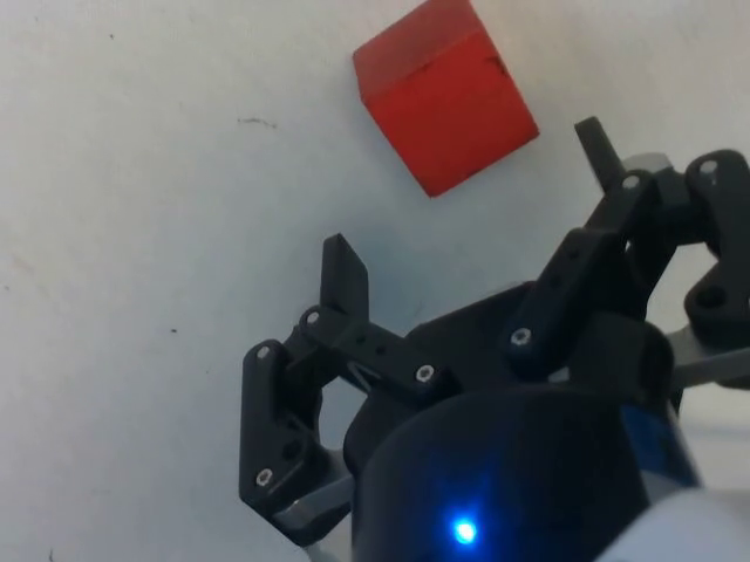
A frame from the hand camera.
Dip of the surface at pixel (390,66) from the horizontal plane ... 88 deg
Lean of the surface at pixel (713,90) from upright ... 90 deg
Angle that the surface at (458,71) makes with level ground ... 3 deg
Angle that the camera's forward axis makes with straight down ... 37 deg
